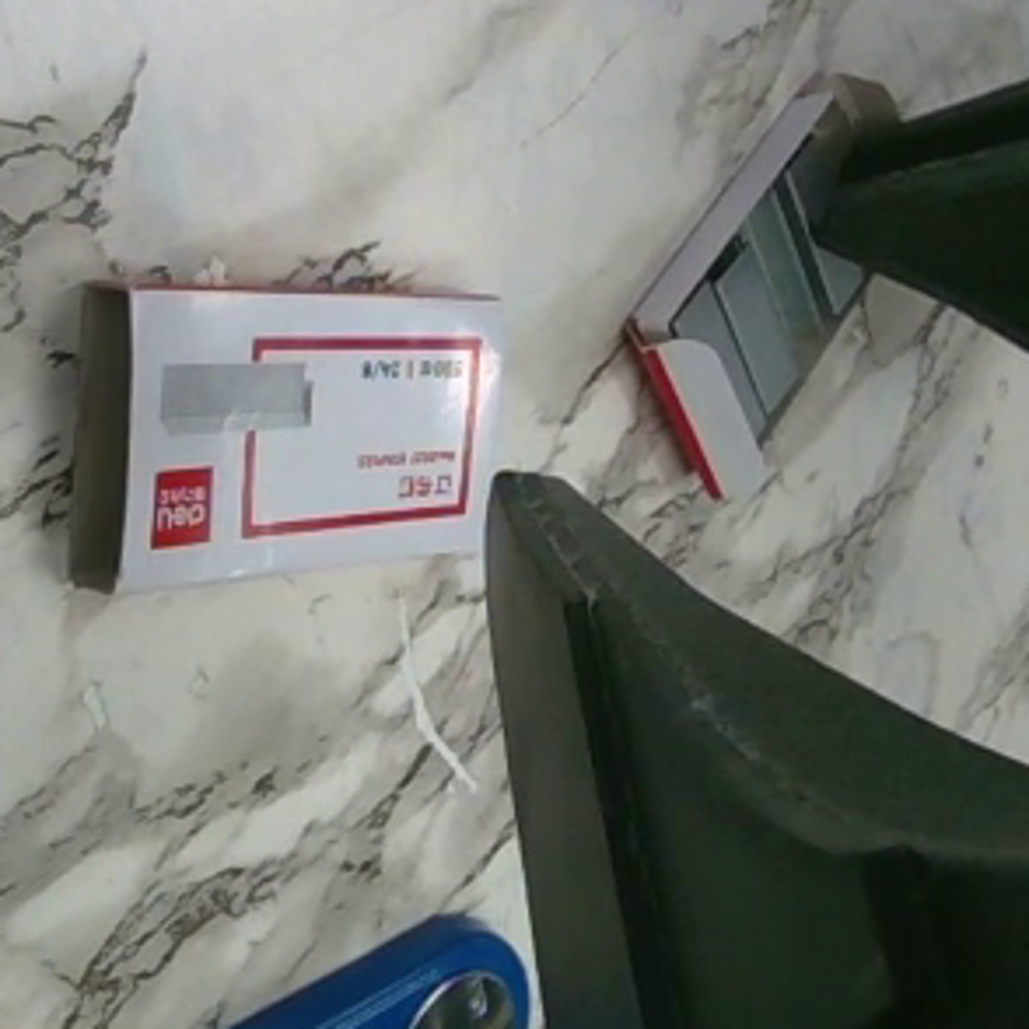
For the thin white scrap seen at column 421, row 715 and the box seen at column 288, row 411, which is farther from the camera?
the thin white scrap
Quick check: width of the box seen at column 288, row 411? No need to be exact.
4 centimeters
